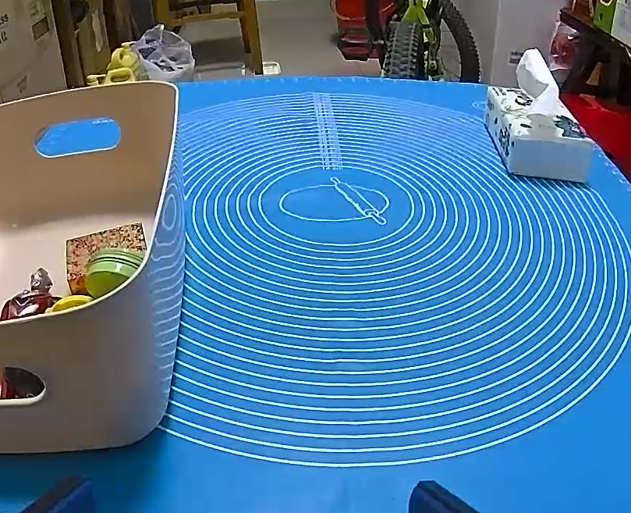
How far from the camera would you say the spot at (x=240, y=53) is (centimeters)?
236.5 centimeters
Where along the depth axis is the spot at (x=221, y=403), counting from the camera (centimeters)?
34.3 centimeters
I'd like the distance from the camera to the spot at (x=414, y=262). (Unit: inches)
18.1 inches
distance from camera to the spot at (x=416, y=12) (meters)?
1.185 meters
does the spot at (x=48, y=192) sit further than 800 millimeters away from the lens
no
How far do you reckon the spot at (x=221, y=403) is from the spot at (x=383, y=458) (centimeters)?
10.4 centimeters
